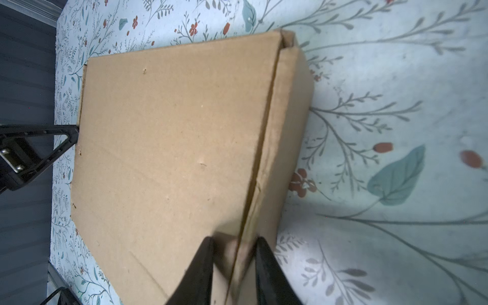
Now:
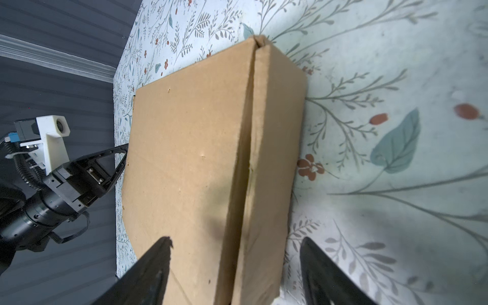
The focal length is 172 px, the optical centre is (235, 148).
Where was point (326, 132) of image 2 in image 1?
[324, 148]
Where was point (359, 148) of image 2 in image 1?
[357, 173]
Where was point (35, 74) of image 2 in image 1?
out of view
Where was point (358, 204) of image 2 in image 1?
[347, 230]
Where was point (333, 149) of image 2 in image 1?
[330, 168]
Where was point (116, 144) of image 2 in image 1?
[56, 109]
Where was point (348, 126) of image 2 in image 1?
[349, 148]
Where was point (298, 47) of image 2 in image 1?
[306, 46]
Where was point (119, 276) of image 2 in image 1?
[53, 263]
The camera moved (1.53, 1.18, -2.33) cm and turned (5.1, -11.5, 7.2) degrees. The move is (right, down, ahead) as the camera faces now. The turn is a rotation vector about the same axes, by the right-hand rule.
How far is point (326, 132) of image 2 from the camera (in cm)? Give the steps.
Match in image 1: (324, 148)
Lens distortion: small
With the camera's turn undone = (324, 148) rotated by (-5.1, 11.5, -7.2) degrees = (374, 149)
Shift in x = 374 - 326 = 48 px
Pixels from centre = 374 - 235 = 139 px
Depth = (focal length · move right - pixels from centre · move ahead) / shift = (172 · 1.53 - 139 · (-2.33)) / 48 = (263.16 - (-323.87)) / 48 = 587.03 / 48 = 12.2 cm
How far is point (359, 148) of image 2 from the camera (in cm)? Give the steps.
Match in image 1: (357, 173)
Lens distortion: small
With the camera's turn undone = (357, 173) rotated by (-5.1, 11.5, -7.2) degrees = (425, 174)
Shift in x = 425 - 359 = 66 px
Pixels from centre = 425 - 235 = 190 px
Depth = (focal length · move right - pixels from centre · move ahead) / shift = (172 · 1.53 - 190 · (-2.33)) / 66 = (263.16 - (-442.7)) / 66 = 705.86 / 66 = 10.7 cm
